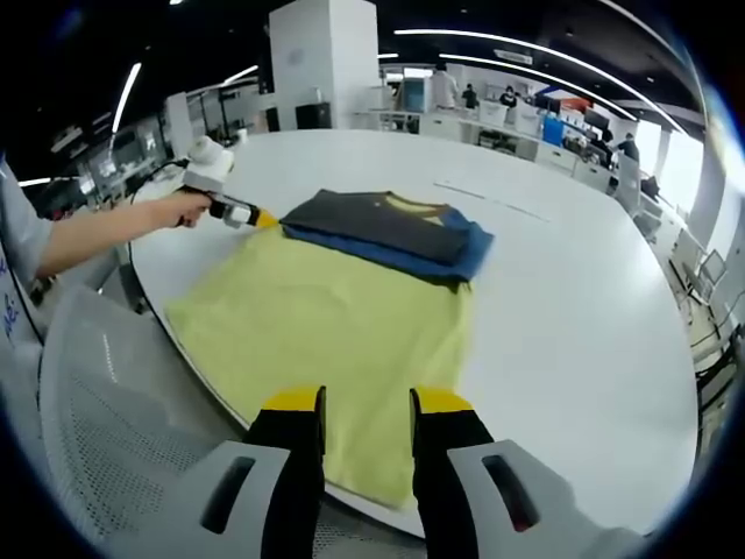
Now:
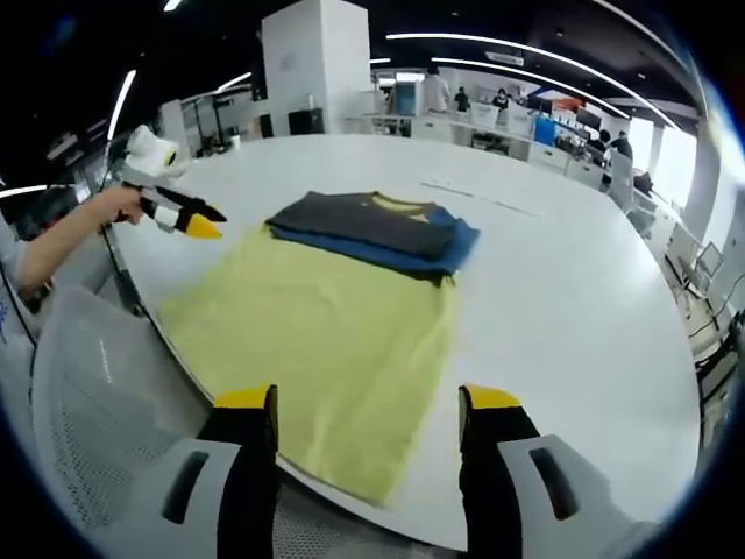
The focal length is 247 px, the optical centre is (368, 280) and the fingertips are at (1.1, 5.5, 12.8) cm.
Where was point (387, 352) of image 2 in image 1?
[404, 357]
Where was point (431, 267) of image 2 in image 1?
[447, 272]
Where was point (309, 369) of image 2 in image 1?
[325, 373]
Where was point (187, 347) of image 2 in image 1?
[197, 347]
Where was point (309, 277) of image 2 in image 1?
[321, 279]
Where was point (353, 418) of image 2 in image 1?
[373, 425]
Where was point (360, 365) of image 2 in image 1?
[378, 370]
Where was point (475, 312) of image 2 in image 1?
[490, 319]
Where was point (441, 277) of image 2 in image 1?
[458, 284]
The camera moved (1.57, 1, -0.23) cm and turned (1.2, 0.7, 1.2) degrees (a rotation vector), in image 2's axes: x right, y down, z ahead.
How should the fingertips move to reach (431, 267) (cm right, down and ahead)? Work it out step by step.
Same point in image 1: (447, 272)
Lens distortion: too large to triangulate
Estimated depth ≈ 29.5 cm
Right of the camera ≈ 7.7 cm
Down from the camera ≈ -1.6 cm
From the fingertips = (right, down, depth) - fingertips = (7.7, -1.6, 29.5) - (1.1, 5.5, 12.8) = (6.6, -7.1, 16.7) cm
Between the fingers? no
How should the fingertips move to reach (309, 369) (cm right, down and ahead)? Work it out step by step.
Same point in image 1: (325, 373)
Lens distortion: too large to triangulate
Estimated depth ≈ 21.0 cm
Right of the camera ≈ -5.4 cm
Down from the camera ≈ 8.1 cm
From the fingertips = (right, down, depth) - fingertips = (-5.4, 8.1, 21.0) - (1.1, 5.5, 12.8) = (-6.5, 2.6, 8.2) cm
Between the fingers? no
